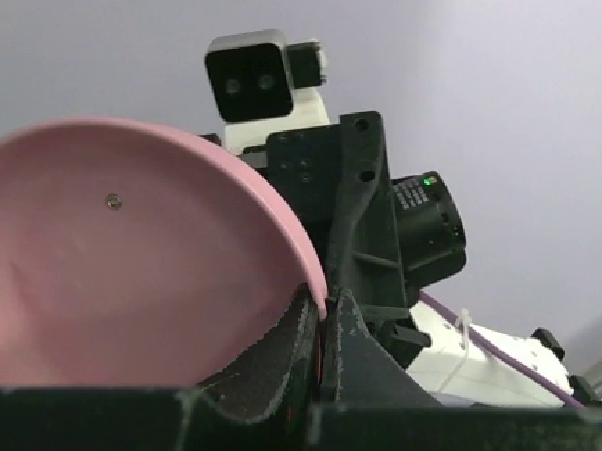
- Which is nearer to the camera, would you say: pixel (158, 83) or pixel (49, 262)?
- Of pixel (158, 83) and pixel (49, 262), the lower depth value goes to pixel (49, 262).
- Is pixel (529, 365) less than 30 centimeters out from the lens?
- No
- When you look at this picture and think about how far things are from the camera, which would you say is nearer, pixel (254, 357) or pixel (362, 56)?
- Depth-wise, of pixel (254, 357) and pixel (362, 56), the nearer is pixel (254, 357).
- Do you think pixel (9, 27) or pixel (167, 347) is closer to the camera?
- In this photo, of pixel (9, 27) and pixel (167, 347), the one closer to the camera is pixel (167, 347).
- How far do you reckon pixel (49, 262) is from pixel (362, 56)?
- The 3D distance between pixel (49, 262) and pixel (362, 56) comes to 62 centimeters.
